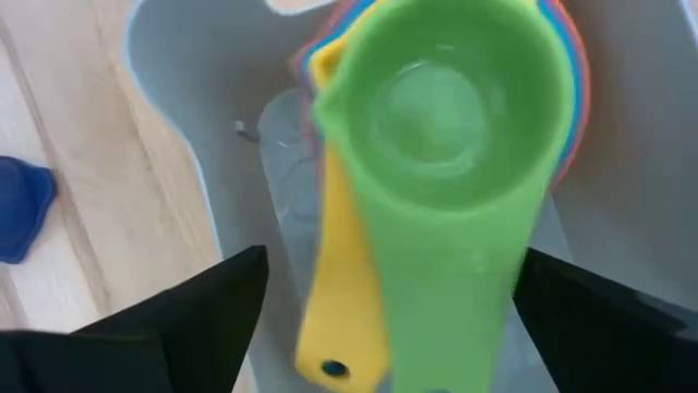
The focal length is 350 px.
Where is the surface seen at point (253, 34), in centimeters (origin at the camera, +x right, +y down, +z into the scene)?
(-3.3, -5.5, 11.8)

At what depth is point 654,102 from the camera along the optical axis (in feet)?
0.327

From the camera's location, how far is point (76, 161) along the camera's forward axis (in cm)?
17.8

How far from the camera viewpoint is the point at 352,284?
0.095 meters

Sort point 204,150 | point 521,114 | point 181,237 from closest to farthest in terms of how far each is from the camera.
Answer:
point 521,114
point 204,150
point 181,237

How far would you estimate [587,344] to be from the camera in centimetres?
7.4

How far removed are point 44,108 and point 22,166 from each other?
0.032m

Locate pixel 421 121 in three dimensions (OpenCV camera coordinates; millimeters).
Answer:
(19, -21, 95)

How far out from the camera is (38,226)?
0.177 meters

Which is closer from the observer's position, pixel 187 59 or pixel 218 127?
pixel 187 59

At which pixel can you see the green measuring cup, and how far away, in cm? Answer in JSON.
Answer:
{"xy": [458, 131], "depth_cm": 9.5}

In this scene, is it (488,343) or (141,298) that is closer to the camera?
(488,343)

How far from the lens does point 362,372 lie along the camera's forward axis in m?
0.099

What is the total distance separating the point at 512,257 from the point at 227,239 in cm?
8.5

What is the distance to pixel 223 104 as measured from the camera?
13.1 cm

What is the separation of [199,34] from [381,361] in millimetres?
109

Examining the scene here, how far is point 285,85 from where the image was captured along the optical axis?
160mm

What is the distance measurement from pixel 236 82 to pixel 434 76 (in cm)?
7.6
